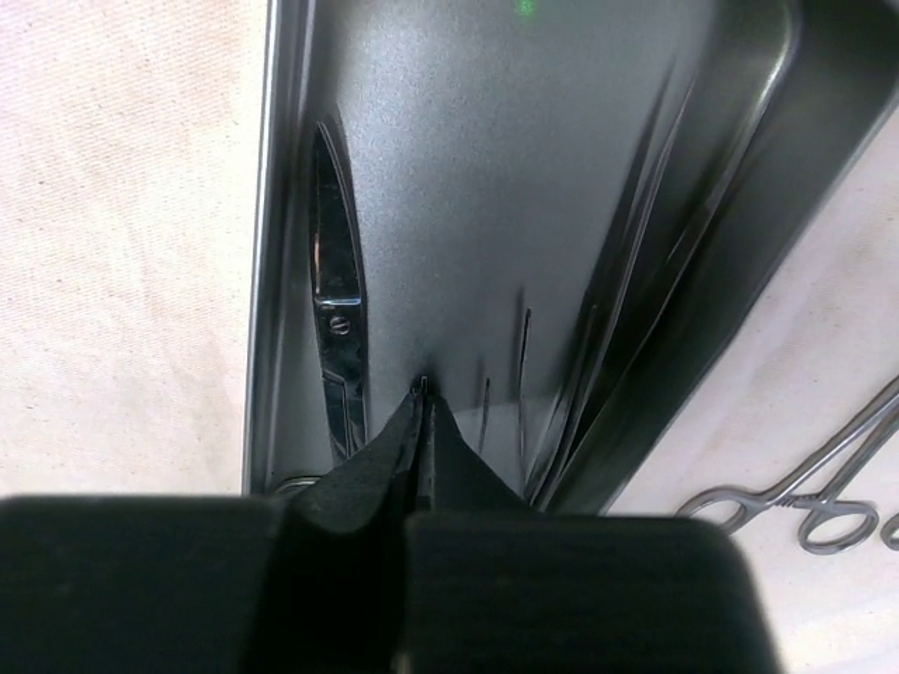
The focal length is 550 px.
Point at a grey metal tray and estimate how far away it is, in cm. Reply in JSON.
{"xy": [531, 204], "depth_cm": 11.9}
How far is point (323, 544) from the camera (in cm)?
4.2
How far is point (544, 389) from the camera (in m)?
0.153
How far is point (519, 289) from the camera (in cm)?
13.3
